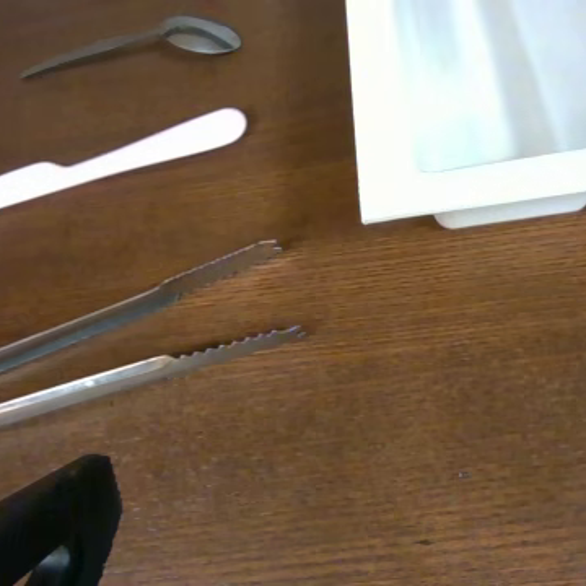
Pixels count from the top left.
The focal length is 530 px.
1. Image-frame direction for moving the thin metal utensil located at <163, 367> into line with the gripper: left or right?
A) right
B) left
A) right
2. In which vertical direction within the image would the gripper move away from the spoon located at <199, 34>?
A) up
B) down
B) down
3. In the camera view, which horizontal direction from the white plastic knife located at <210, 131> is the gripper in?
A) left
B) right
B) right
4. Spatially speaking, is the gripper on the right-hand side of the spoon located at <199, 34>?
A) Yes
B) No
A) Yes
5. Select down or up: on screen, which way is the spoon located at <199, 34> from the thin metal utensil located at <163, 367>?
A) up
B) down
A) up
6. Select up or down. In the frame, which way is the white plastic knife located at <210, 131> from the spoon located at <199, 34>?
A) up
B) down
B) down
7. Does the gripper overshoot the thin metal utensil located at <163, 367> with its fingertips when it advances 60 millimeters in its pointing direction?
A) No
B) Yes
A) No
